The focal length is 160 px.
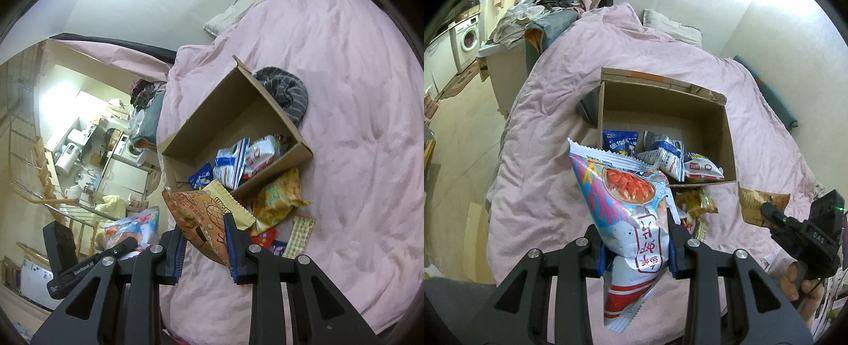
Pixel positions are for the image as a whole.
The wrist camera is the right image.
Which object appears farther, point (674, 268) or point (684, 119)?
point (684, 119)

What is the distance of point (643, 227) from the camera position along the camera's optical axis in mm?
76

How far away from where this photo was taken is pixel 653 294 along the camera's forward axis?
226 millimetres

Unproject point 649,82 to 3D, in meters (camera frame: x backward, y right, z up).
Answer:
(-0.429, 0.036, 0.257)

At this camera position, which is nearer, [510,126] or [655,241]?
[655,241]

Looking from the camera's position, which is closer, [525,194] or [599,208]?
[599,208]

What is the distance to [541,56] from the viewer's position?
0.321 meters

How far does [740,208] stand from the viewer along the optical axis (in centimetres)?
37.4

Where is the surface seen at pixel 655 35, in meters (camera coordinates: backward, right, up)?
(-0.804, 0.126, 0.899)

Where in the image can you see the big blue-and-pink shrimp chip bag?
(627,206)

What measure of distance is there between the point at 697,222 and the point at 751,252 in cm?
20.1

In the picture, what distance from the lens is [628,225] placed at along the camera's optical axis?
0.073 m

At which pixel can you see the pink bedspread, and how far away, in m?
[543,173], 0.272 m

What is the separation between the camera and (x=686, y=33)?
3.573 feet

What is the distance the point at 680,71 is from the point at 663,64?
96 millimetres

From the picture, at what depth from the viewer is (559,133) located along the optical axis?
12.96 inches

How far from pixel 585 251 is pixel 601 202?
28 millimetres

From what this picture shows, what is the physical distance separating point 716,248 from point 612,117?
37.7 centimetres

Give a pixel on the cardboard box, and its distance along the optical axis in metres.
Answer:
[728, 138], 0.324 metres

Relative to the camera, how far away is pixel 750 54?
0.970 metres
